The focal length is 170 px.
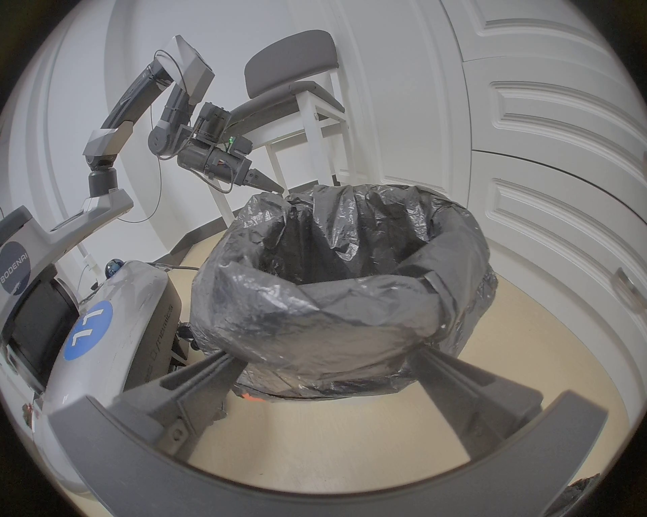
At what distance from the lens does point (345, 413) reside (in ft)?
0.67

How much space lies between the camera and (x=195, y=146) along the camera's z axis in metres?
0.23

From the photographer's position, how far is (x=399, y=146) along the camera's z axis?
1.449 feet

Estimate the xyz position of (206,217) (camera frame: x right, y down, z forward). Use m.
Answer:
(-0.892, -0.319, 1.169)

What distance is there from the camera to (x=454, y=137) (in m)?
0.27

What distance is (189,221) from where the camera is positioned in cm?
113.2

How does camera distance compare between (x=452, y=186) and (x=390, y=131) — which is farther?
(x=390, y=131)

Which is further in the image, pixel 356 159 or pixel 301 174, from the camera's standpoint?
pixel 301 174

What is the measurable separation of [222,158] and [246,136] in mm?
104

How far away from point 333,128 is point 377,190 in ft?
1.91

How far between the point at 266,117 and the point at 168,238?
1130 millimetres

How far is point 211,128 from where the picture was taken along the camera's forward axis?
0.734ft

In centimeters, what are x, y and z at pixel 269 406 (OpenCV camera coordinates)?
(-8.6, 24.0, 22.5)

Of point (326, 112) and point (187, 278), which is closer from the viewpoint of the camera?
point (326, 112)

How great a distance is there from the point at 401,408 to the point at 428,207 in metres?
0.27

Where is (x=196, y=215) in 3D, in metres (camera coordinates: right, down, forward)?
(-0.961, -0.332, 1.129)

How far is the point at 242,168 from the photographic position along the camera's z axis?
0.906ft

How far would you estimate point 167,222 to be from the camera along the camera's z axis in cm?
94.5

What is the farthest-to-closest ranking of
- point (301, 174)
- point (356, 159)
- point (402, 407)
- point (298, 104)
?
point (301, 174), point (356, 159), point (298, 104), point (402, 407)

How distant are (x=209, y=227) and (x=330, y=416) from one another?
1436 mm

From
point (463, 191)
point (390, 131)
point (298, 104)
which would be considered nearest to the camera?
point (298, 104)

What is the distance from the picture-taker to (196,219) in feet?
3.77

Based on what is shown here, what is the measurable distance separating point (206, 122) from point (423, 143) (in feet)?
1.59
